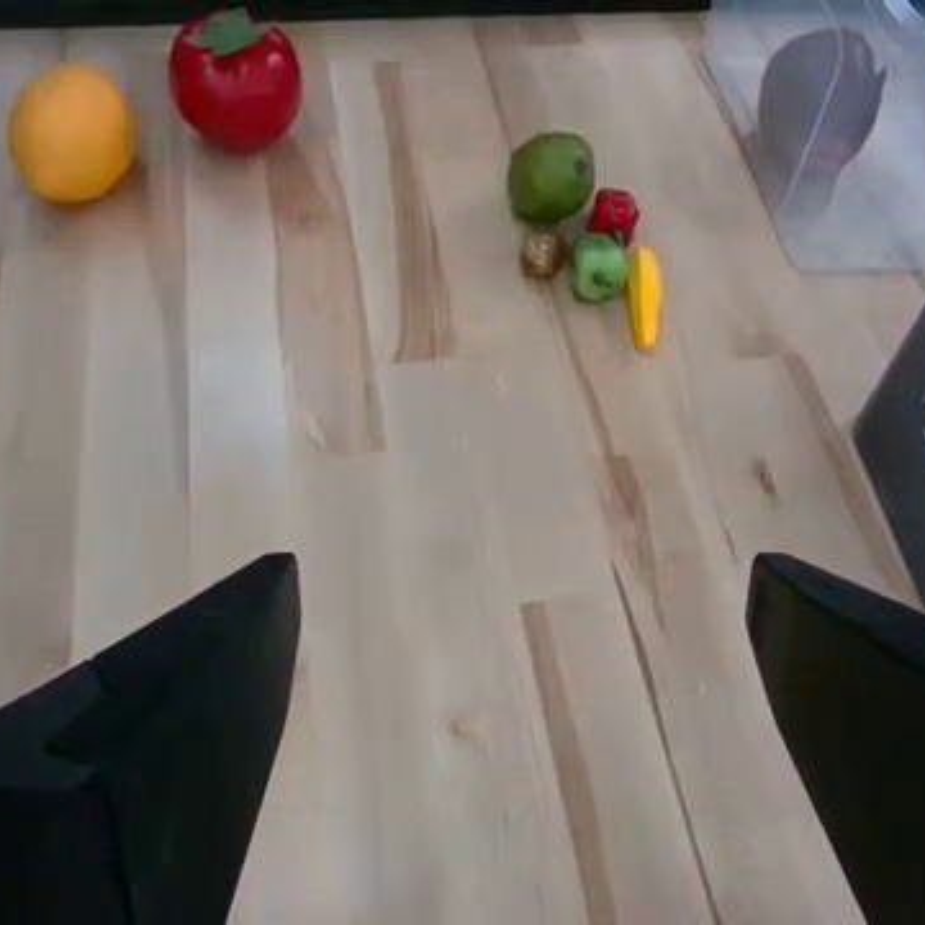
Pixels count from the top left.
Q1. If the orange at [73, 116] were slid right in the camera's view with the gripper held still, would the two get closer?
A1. Yes.

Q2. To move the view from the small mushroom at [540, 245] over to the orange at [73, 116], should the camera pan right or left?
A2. Left.

